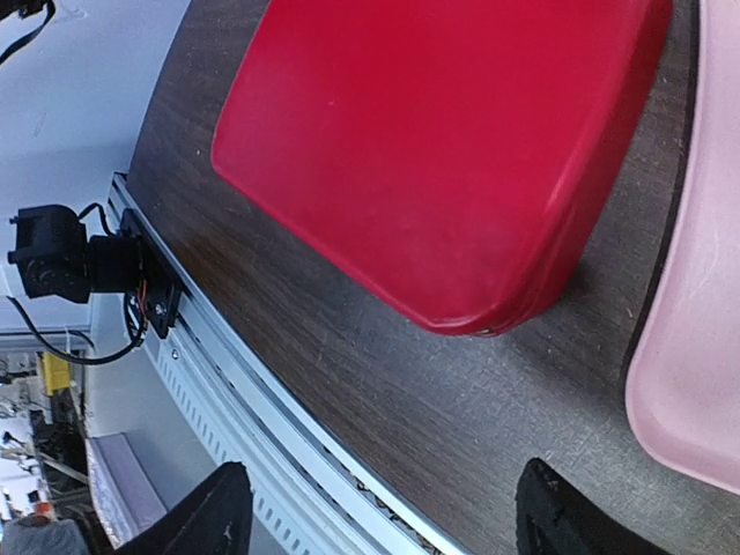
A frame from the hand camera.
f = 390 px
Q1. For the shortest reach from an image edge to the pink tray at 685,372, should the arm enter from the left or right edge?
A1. right

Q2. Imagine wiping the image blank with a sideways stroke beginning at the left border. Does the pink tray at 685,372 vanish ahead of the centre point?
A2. no

